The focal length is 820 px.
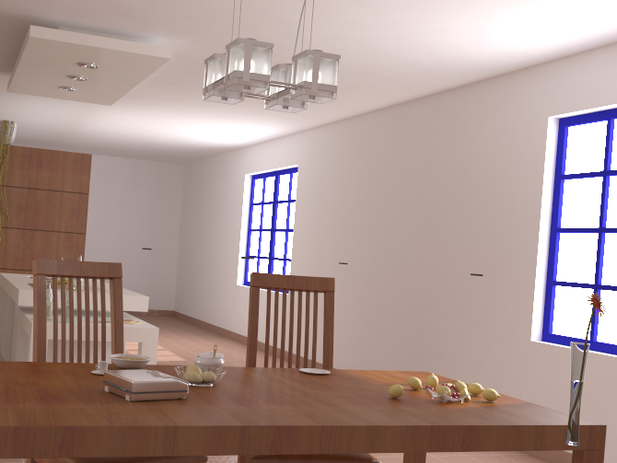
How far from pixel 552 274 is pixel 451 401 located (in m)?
3.10

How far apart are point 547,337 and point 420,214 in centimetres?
168

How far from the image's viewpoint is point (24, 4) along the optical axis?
4761 millimetres

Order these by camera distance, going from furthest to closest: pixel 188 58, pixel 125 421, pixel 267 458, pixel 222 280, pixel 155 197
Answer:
pixel 155 197
pixel 222 280
pixel 188 58
pixel 267 458
pixel 125 421

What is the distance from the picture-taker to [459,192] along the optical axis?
6.18 m

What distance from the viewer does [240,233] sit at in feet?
34.5

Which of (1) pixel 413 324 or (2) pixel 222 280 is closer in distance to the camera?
(1) pixel 413 324

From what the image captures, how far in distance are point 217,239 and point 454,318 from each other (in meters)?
5.82

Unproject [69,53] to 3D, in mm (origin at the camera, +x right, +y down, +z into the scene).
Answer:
(-1582, -1177, 5351)

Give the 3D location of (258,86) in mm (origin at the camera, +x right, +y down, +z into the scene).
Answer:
(-136, -390, 2202)

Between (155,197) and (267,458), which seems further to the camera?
(155,197)

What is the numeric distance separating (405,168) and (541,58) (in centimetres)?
181

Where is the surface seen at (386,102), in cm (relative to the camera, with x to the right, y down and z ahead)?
(66, -109, 706)

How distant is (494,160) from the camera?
5.83m

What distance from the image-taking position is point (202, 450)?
180 cm

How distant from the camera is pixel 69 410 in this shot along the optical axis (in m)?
1.84

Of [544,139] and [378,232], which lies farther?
[378,232]

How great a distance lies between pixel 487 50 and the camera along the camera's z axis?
5201 millimetres

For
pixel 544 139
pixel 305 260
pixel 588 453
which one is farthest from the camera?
pixel 305 260

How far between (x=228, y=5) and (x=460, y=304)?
109 inches

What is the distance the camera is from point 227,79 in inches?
87.7

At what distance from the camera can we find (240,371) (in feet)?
8.80

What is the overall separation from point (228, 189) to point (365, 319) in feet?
14.3
